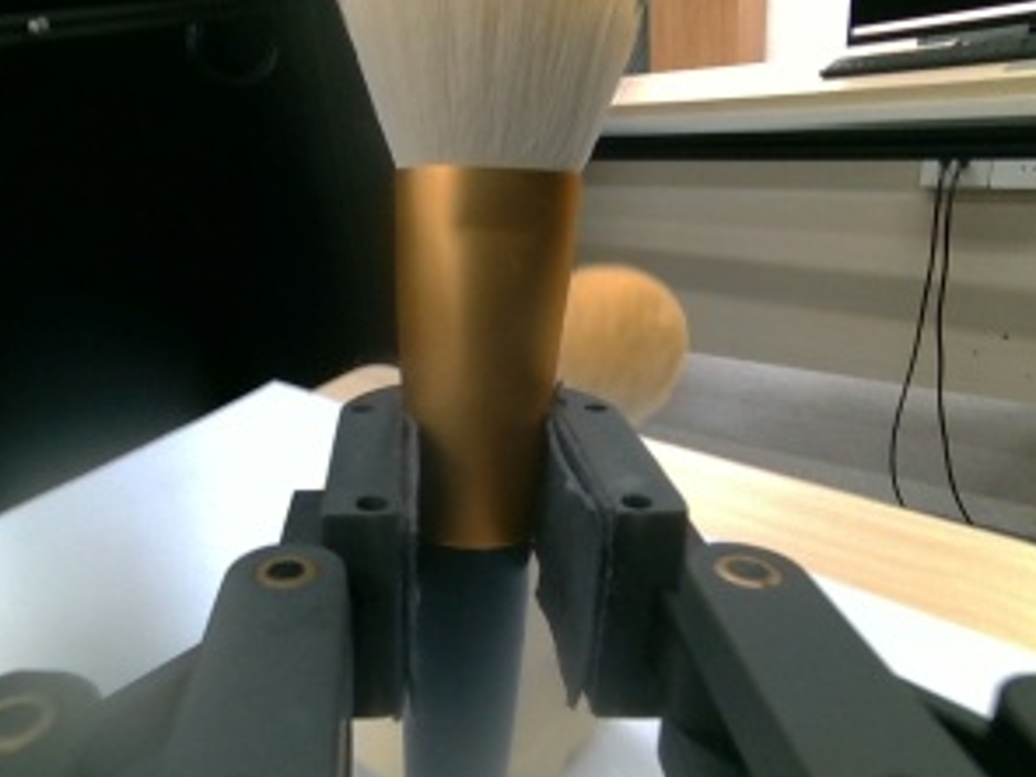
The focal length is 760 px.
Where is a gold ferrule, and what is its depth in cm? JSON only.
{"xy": [484, 257], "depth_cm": 7.5}
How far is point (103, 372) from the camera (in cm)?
136.6
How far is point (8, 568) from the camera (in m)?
0.441
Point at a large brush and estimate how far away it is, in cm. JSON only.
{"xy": [488, 61], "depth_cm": 7.2}
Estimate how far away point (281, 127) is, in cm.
151.6
